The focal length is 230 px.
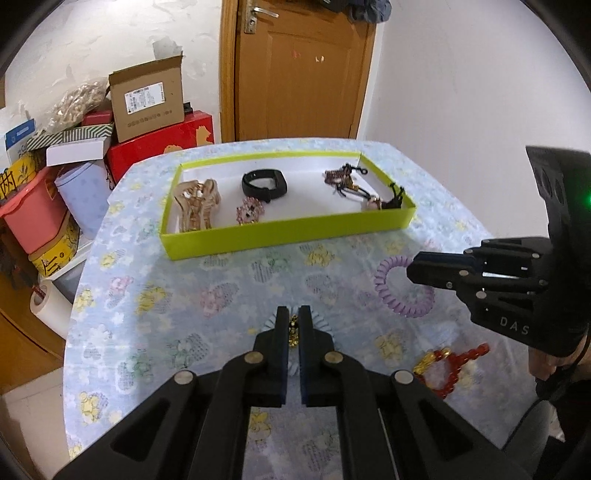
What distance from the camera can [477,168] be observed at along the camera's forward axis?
0.841m

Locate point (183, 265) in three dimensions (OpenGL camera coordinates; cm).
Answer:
(-10.2, -1.1, -19.6)

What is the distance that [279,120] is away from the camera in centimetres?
96.9

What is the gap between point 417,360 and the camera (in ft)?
0.490

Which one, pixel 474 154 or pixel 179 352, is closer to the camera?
pixel 179 352

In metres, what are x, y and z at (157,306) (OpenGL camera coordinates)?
(-0.114, -0.045, -0.164)

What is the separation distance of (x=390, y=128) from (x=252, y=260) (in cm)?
143.3

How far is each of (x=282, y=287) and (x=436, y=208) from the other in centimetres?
28.7

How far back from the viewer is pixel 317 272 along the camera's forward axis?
203 millimetres

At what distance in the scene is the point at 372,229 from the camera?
24.4cm

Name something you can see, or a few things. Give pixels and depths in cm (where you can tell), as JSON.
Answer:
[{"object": "pink bracelet", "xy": [250, 211]}, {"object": "pale blue coil hair tie", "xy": [324, 325]}, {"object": "gold bead bracelet", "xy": [294, 329]}, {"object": "lime-green tray", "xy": [288, 236], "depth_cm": 21.7}, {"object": "wooden door", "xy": [299, 70], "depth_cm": 81.6}, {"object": "black band", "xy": [264, 183]}]

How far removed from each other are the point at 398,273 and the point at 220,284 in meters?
0.169

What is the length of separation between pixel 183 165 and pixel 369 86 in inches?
55.47

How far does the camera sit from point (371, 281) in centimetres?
20.0

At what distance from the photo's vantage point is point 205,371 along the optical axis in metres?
0.136

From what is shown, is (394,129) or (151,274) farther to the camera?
(394,129)

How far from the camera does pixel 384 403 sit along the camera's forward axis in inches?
2.45

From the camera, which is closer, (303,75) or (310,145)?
(310,145)
